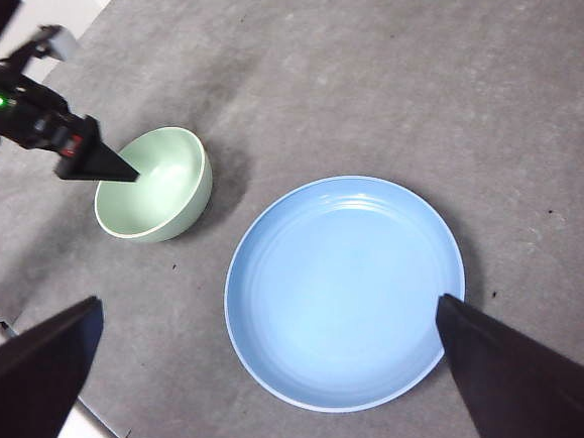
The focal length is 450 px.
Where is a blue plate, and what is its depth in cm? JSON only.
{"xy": [340, 271], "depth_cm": 39.5}
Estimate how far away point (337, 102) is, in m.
0.50
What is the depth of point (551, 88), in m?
0.41
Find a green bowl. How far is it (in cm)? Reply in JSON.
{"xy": [154, 207], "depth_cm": 51.9}
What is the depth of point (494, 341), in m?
0.09
